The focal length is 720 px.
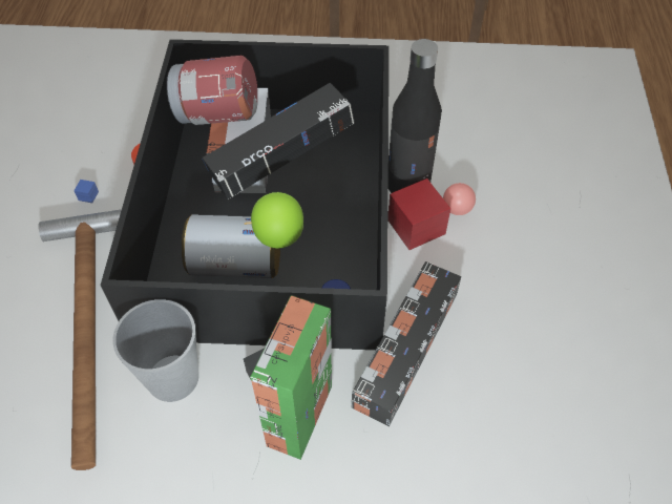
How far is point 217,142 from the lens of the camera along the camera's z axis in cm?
92.3

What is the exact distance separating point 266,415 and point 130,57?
0.70 m

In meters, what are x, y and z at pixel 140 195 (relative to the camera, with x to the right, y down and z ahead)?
(-0.233, -0.067, 0.854)

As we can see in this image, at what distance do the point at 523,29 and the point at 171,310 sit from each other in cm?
176.8

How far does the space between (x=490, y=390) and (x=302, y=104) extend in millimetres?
410

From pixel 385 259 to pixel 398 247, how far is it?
16.0 cm

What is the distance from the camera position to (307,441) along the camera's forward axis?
0.77 m

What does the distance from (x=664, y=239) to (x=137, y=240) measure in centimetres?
66.6

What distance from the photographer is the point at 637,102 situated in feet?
3.54

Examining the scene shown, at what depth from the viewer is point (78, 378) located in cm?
79.4

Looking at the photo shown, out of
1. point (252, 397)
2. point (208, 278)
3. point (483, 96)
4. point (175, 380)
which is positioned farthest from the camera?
point (483, 96)

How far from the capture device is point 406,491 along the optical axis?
2.445 feet

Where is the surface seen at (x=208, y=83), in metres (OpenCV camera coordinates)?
(-0.158, -0.208, 0.889)

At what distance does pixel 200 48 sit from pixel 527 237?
20.07 inches

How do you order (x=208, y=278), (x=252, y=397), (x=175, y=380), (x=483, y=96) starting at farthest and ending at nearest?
1. (x=483, y=96)
2. (x=208, y=278)
3. (x=252, y=397)
4. (x=175, y=380)

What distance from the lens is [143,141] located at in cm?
87.2

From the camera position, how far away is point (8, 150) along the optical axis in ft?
3.37

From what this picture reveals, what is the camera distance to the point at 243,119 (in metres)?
0.92

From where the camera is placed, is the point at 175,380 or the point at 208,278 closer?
the point at 175,380

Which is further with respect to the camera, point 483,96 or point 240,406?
point 483,96

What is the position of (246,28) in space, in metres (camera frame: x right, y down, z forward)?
(-0.275, -0.682, 2.197)

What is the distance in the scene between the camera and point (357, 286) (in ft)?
2.92
